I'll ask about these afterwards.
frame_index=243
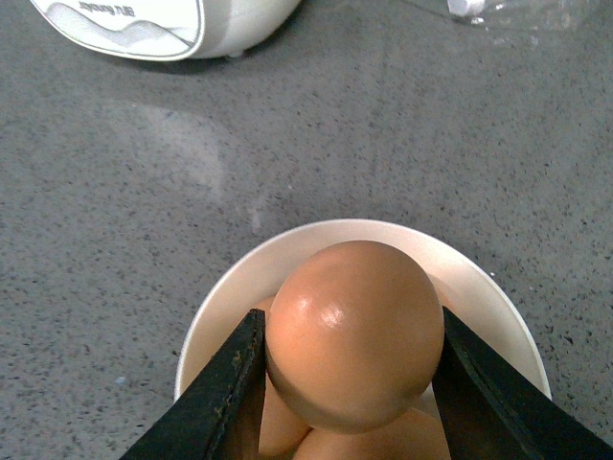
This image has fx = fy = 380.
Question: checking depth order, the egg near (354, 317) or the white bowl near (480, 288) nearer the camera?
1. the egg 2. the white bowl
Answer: 1

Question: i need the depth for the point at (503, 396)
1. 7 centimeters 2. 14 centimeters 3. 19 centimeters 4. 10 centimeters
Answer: 1

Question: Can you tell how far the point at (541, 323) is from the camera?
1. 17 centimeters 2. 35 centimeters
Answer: 1

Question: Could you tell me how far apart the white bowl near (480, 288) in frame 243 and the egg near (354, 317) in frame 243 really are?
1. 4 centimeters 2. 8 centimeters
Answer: 2

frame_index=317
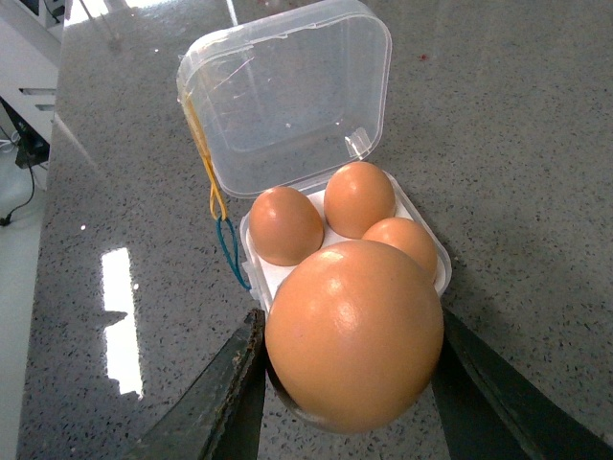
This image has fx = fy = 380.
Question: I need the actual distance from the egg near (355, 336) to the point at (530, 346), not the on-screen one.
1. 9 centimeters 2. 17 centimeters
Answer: 2

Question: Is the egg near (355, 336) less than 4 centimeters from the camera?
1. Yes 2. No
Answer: 2

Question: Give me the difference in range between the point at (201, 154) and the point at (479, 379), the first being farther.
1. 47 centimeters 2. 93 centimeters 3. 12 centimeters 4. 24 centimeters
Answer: 3

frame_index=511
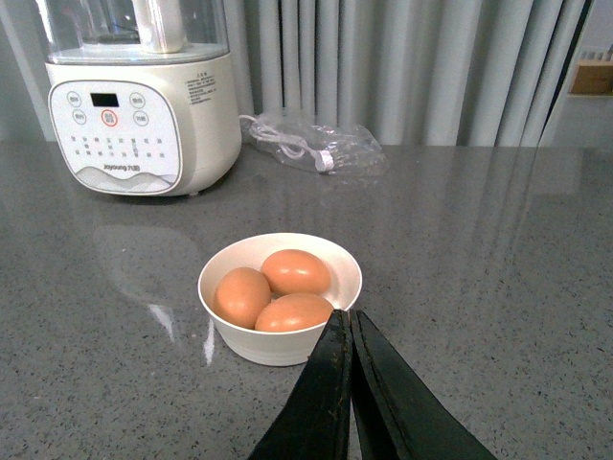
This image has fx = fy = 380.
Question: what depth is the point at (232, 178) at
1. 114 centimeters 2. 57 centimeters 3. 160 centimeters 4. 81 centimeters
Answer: 2

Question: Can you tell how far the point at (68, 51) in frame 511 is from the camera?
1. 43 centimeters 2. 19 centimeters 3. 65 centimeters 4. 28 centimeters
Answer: 1

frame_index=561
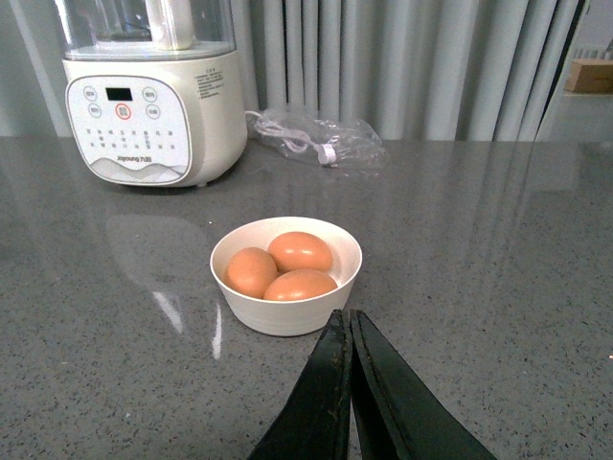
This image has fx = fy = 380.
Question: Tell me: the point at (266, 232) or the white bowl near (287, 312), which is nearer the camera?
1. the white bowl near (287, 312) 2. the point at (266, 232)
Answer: 1

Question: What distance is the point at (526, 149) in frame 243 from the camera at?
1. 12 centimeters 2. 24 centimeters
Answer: 2

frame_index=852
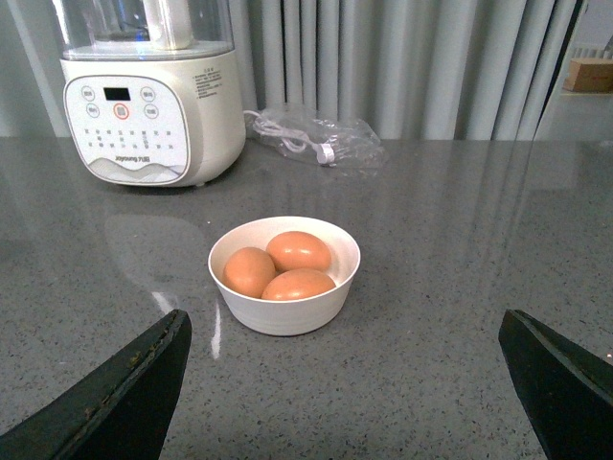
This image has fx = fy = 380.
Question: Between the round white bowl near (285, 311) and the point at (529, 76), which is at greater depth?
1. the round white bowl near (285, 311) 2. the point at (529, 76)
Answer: 2

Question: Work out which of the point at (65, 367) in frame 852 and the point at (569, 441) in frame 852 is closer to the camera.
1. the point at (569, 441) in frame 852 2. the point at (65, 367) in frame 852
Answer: 1

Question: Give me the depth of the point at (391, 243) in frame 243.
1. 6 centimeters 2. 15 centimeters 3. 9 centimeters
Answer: 2

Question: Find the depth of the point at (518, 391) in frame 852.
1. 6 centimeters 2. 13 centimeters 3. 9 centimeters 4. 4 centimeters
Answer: 3

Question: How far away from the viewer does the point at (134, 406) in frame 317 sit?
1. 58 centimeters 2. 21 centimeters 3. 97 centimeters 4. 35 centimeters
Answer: 2

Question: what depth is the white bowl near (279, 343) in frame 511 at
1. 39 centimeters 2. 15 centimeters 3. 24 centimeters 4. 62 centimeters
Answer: 3

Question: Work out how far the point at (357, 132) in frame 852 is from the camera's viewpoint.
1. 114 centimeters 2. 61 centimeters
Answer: 2

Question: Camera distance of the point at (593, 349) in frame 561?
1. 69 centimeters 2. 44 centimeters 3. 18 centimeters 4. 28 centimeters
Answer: 4

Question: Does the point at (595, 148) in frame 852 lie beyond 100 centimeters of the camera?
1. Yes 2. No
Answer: 2

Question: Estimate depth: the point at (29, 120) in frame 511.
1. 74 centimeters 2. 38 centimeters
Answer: 1

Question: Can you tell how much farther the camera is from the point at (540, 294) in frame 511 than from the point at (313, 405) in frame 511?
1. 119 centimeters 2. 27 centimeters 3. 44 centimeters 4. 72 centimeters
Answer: 2

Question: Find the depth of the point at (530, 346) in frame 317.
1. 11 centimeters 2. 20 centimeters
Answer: 2

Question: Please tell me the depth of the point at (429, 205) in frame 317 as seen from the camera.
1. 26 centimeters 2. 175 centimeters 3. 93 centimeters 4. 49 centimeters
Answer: 1

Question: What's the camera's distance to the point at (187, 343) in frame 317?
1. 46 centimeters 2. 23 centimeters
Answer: 2

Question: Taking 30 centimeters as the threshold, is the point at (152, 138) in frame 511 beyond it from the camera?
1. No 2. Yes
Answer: 2

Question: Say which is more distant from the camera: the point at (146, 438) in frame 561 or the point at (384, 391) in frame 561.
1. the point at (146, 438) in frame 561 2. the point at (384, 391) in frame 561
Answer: 1

